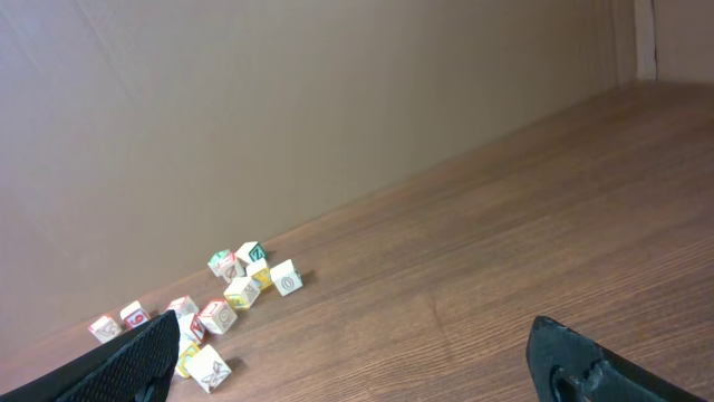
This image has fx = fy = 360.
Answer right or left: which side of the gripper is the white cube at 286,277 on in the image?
left

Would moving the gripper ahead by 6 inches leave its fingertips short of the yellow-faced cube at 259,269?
yes

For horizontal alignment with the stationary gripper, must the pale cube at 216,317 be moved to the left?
no

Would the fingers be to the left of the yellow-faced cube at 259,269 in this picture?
no

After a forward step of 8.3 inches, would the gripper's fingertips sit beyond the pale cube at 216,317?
no

